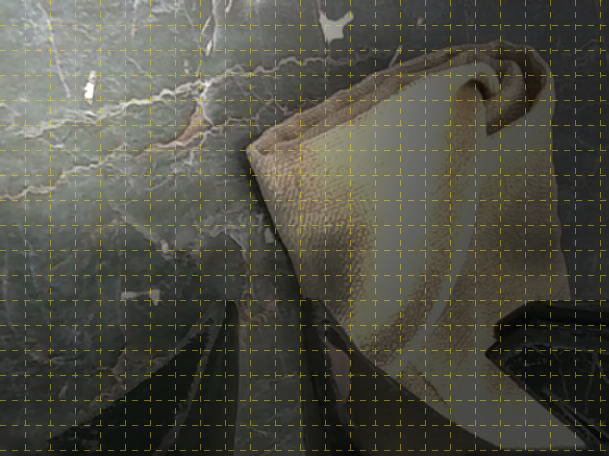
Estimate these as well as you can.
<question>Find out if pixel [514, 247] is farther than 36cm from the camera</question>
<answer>Nope</answer>
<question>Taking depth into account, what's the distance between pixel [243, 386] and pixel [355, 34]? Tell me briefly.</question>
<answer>8.9cm or so.</answer>
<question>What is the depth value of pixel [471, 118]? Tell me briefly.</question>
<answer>I'd estimate 17.5cm.</answer>
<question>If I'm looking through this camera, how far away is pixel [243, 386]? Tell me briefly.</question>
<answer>Estimated at 15.9cm.</answer>
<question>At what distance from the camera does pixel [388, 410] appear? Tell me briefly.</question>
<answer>Pixel [388, 410] sits about 8.8cm away.</answer>
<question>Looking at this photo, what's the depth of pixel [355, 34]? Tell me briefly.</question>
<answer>Roughly 16.6cm from the viewpoint.</answer>
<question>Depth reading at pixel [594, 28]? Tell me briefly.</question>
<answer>Its depth is about 24.2cm.</answer>
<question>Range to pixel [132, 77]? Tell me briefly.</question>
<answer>It's about 12.9cm away.</answer>
